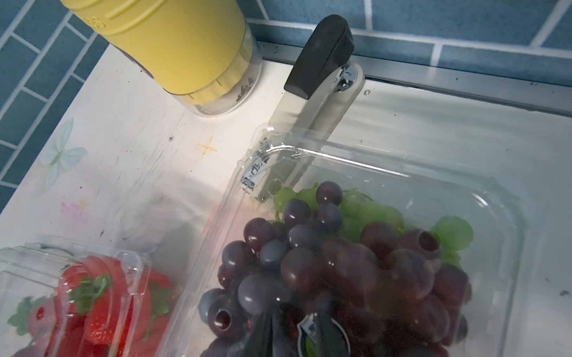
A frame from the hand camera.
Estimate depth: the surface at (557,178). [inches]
About 6.1 in from the camera.
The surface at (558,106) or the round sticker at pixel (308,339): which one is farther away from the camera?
The surface at (558,106) is farther.
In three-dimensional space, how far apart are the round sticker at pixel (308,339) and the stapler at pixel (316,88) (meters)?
0.155 m
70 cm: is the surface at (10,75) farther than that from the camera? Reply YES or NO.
NO
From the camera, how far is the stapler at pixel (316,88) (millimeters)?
About 185 mm from the camera.
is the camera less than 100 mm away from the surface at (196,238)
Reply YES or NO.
NO
